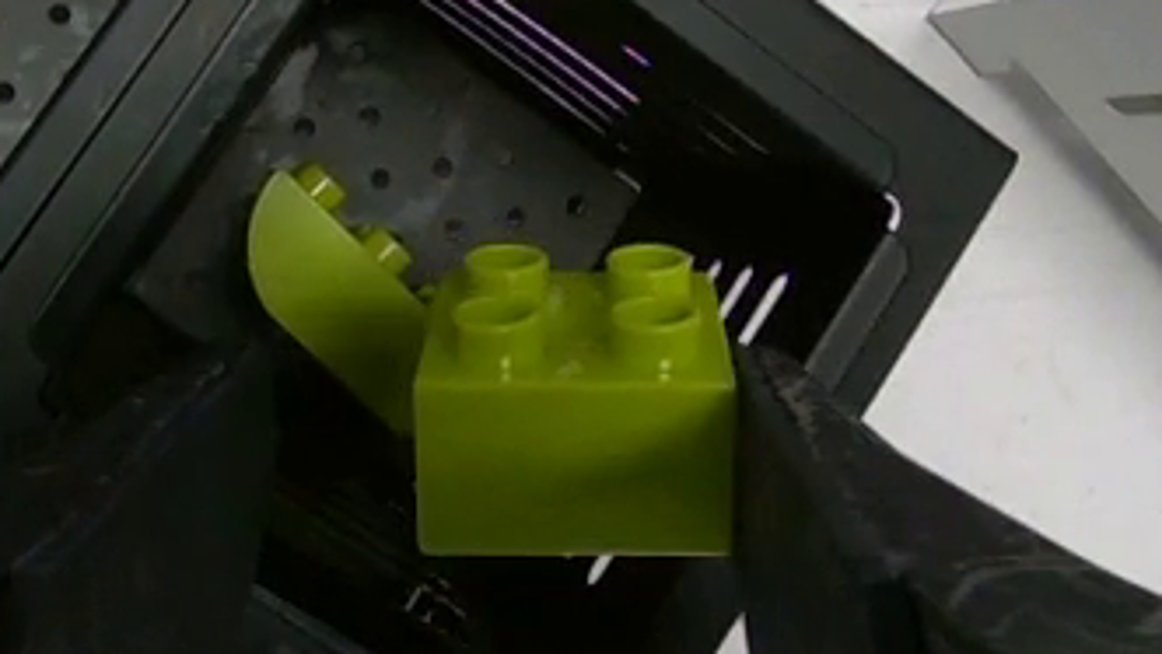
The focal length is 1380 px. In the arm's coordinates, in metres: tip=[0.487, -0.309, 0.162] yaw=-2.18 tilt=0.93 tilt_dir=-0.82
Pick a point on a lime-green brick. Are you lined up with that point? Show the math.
Lime-green brick: pixel (575, 396)
Spot straight below the gripper: (495, 373)
Offset right in the picture ≈ 0.006 m
Offset up in the picture ≈ -0.001 m
Picture right, in the arm's axes = (cos(yaw), sin(yaw)) = (cos(-2.18), sin(-2.18)) = (-0.572, -0.820)
Picture up, in the arm's axes = (-sin(yaw), cos(yaw)) = (0.820, -0.572)
Move = offset right × picture right + offset up × picture up = 0.006 × (-0.572, -0.820) + (-0.001) × (0.820, -0.572) = (-0.004, -0.004) m
Target = tip + move = (0.487, -0.309) + (-0.004, -0.004) = (0.483, -0.313) m
Length of the move = √((-0.004)² + (-0.004)²) = 0.006 m
Lined up (within 0.02 m)? 0.006 < 0.02, so yes
